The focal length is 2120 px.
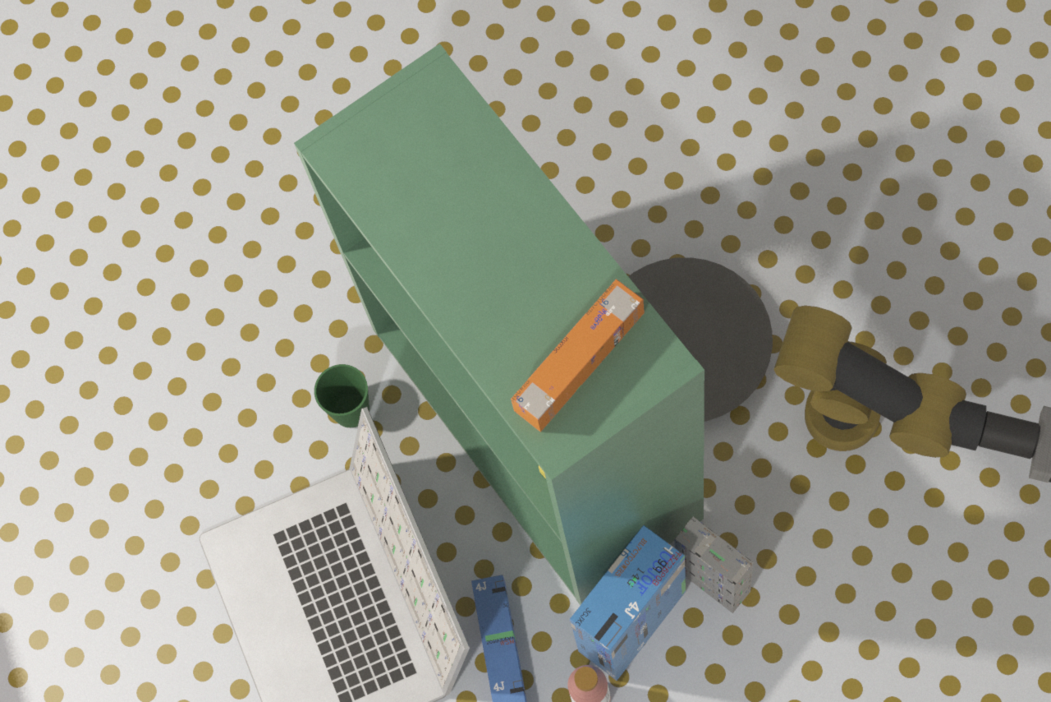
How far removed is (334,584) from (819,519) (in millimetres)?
676

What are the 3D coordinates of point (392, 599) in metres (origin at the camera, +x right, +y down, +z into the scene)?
(-0.183, 0.342, 2.922)

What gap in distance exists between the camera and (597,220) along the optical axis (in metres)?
3.099

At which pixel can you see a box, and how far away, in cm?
(714, 565), 274.3 cm

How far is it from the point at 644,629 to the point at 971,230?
0.765m

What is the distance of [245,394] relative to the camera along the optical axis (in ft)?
10.011

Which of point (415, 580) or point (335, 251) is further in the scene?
point (335, 251)

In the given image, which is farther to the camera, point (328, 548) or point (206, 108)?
point (206, 108)

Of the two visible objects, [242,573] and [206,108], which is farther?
[206,108]

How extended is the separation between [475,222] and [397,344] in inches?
25.75

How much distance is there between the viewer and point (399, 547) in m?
2.844

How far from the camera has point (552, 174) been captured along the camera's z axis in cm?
312.9

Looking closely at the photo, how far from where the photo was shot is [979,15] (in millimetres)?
3161

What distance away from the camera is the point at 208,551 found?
296.5 cm

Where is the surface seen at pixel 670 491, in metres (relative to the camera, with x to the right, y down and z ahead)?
(0.184, 0.179, 2.692)

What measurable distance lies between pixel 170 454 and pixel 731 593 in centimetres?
83.3

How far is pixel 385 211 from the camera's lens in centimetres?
243.0

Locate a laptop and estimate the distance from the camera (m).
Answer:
(338, 590), 2.932 m

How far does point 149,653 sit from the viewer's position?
2.936 meters
